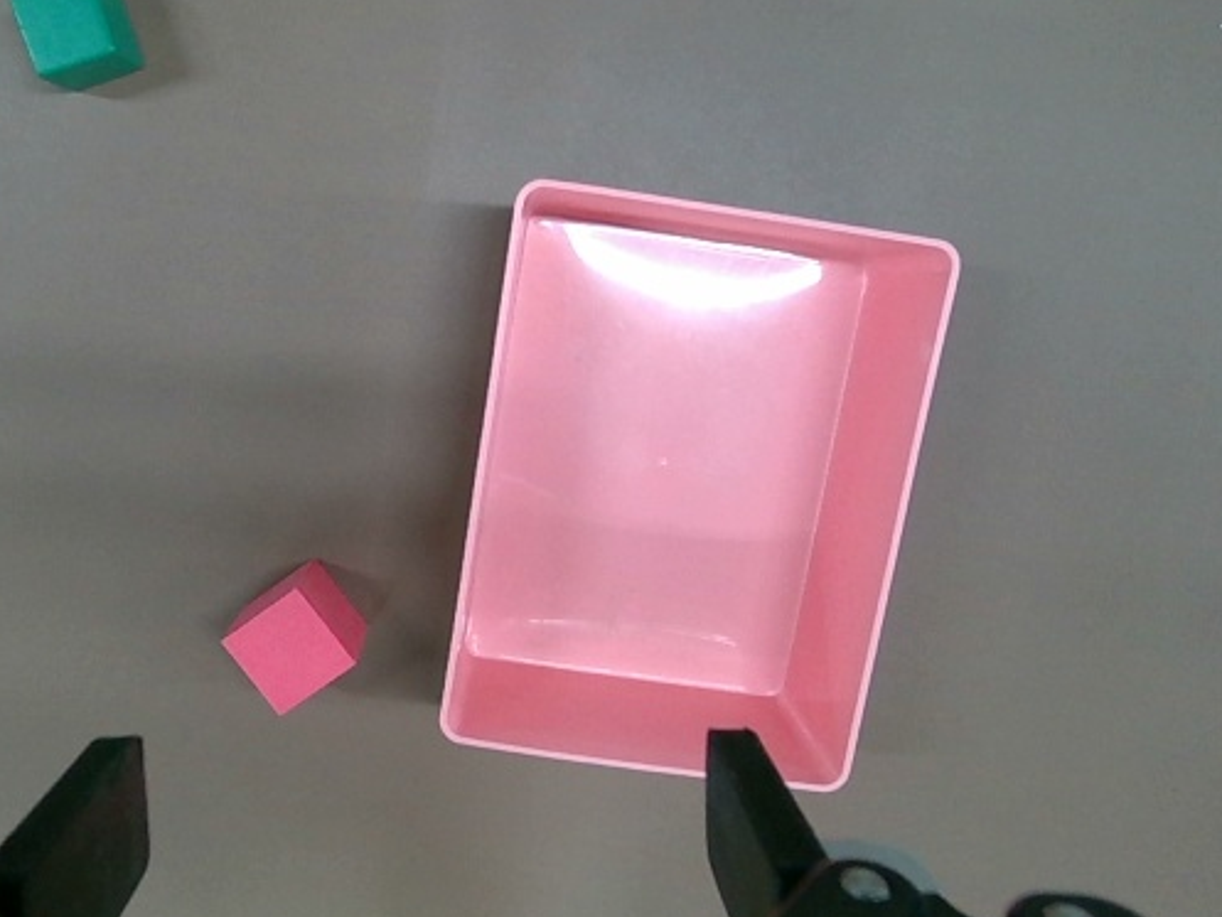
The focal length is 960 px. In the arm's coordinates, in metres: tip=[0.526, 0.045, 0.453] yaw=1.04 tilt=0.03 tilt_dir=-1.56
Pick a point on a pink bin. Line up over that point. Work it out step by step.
Pink bin: pixel (903, 448)
Where the gripper would land: (483, 423)
Offset right in the image: about 0.234 m
Offset up in the image: about -0.018 m
Image right, in the arm's axes = (cos(yaw), sin(yaw)) = (cos(1.04), sin(1.04)) = (0.506, 0.862)
Image up, in the arm's axes = (-sin(yaw), cos(yaw)) = (-0.862, 0.506)
Move = offset right * image right + offset up * image up = 0.234 * (0.506, 0.862) + (-0.018) * (-0.862, 0.506) = (0.134, 0.193) m
Target = tip + move = (0.526, 0.045) + (0.134, 0.193) = (0.660, 0.238) m
Distance to move = sqrt(0.134^2 + 0.193^2) = 0.235 m
Already lined up (within 0.02 m)? 0.235 >= 0.02, so no
